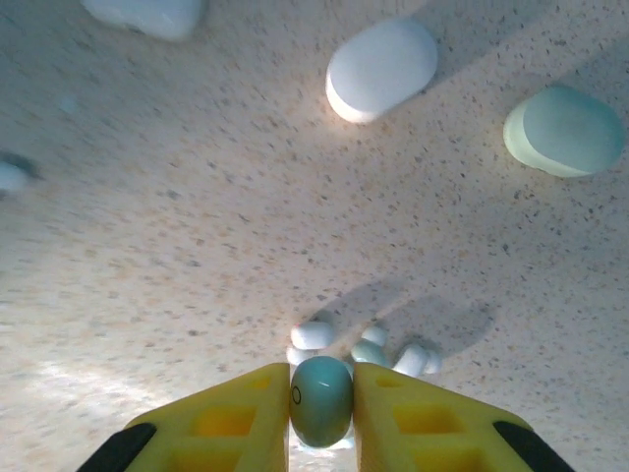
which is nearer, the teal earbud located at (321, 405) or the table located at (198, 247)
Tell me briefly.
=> The teal earbud is closer.
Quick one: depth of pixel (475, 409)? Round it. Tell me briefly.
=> 7 centimeters or so.
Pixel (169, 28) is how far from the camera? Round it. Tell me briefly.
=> Maybe 19 centimeters.
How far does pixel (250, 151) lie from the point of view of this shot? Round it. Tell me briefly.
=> Depth: 21 centimeters.
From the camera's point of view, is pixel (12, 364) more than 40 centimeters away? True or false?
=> False
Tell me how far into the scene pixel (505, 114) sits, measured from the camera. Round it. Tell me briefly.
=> It's roughly 22 centimeters from the lens.
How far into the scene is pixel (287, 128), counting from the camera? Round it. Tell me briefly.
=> Its depth is about 21 centimeters.
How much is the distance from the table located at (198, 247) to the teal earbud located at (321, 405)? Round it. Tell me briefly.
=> roughly 14 centimeters
